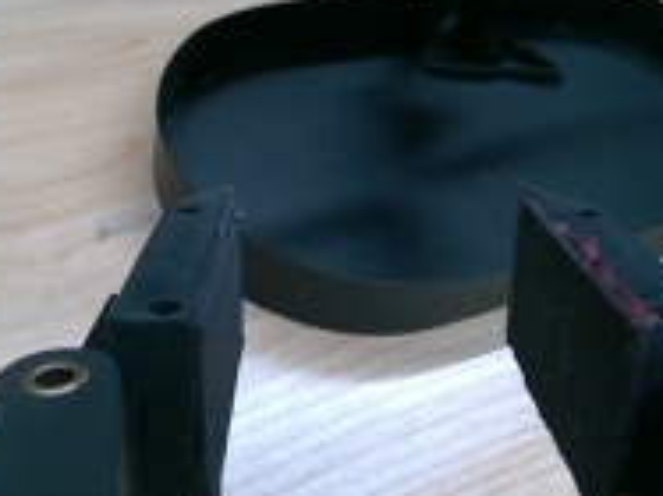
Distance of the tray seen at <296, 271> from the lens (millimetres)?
~240 millimetres

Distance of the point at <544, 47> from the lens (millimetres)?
~398 millimetres

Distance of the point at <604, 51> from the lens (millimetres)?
~410 millimetres

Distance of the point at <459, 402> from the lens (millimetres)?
~253 millimetres

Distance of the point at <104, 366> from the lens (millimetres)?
~71 millimetres

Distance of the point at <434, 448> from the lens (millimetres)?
~241 millimetres

